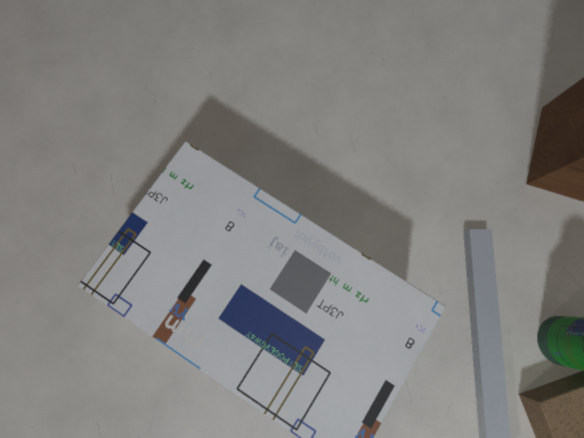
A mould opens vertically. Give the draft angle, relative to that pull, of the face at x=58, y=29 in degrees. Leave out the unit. 90
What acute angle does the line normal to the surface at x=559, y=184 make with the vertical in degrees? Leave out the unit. 90
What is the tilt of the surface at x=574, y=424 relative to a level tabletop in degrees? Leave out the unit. 0
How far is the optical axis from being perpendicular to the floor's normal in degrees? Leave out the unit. 79
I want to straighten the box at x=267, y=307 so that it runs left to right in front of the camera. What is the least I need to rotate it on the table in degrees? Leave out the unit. 33
